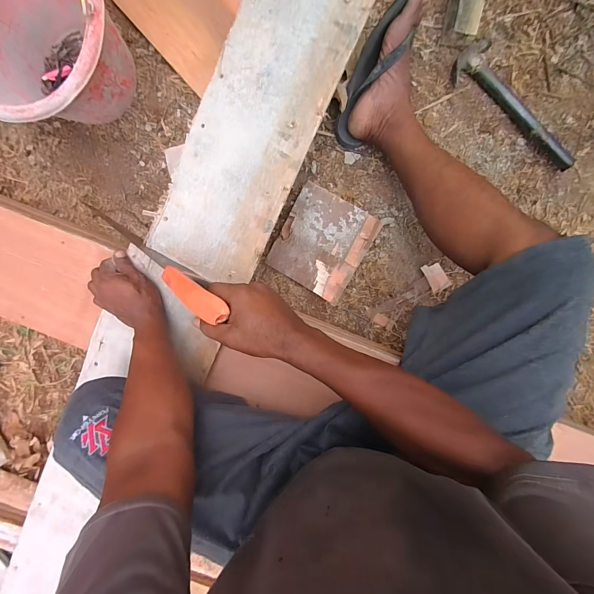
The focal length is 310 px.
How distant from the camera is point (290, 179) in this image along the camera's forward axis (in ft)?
1.603

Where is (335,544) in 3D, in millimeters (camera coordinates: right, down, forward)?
(31, 197, 247)

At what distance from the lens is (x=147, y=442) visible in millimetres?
323

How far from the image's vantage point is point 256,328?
13.10 inches

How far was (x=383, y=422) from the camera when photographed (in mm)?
305

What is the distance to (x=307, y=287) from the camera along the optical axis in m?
0.671

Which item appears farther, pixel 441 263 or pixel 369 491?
pixel 441 263

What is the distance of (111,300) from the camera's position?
1.595 ft

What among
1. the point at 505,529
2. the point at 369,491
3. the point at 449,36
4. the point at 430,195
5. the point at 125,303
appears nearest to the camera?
the point at 505,529

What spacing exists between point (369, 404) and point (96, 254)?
517 mm

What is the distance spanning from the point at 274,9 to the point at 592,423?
102.8 cm

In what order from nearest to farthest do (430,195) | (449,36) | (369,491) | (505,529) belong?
(505,529) < (369,491) < (430,195) < (449,36)

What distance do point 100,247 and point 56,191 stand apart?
0.264 metres

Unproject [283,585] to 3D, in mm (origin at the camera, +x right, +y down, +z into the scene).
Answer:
(-9, 202, 217)

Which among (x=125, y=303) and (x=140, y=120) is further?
(x=140, y=120)

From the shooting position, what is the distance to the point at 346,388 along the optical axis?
1.040 feet

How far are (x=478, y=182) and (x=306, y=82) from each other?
303mm

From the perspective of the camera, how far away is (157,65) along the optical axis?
25.93 inches

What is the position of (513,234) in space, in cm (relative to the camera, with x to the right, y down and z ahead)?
(29.4, -8.5, 42.2)

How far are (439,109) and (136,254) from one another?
0.662 m

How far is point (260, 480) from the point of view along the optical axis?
1.306ft

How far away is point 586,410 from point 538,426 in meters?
0.468

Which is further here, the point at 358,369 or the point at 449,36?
the point at 449,36
